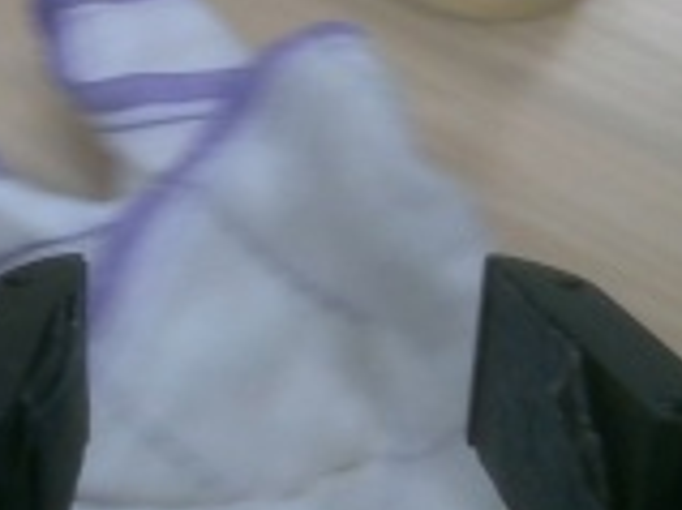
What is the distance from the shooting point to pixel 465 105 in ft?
0.829

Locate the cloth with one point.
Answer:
(233, 370)

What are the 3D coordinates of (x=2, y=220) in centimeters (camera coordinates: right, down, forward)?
(-7.6, -0.8, 20.1)

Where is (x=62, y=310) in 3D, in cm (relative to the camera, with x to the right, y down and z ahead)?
(-2.6, 0.5, 8.6)

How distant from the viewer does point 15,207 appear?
20.1 centimetres

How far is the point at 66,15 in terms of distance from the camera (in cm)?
23.7

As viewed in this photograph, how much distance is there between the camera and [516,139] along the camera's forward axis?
248mm

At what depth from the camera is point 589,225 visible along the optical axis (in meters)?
0.236

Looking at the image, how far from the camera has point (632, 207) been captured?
239 mm

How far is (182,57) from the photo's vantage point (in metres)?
0.225

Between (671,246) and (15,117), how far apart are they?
167 mm

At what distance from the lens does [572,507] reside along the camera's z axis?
0.084m

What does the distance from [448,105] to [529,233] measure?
0.141 feet
